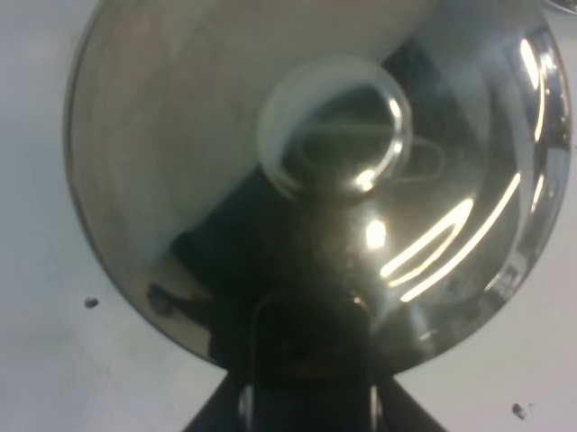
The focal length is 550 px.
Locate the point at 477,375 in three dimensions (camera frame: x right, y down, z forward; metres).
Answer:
(0.076, 0.065, 0.222)

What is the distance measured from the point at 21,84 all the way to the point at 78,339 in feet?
0.327

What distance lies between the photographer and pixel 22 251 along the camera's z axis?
21.1cm

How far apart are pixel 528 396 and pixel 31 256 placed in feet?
0.669

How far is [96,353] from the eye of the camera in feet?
0.700

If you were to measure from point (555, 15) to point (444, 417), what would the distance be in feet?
0.546

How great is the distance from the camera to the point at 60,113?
0.209 meters

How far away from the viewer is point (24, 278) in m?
0.211

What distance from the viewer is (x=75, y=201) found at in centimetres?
20.9

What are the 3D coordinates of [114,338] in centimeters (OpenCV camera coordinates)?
(-6.7, 4.8, 21.4)

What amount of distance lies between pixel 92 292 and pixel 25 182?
1.92 inches

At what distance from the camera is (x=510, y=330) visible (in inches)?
8.75

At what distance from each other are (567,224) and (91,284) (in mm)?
189

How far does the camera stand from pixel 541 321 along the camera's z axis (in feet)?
0.731

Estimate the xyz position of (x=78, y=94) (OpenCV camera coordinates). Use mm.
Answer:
(-76, -44, 203)

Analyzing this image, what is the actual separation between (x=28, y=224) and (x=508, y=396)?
201 mm

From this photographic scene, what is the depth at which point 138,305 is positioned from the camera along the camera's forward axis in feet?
0.661

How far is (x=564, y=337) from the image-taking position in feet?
0.734
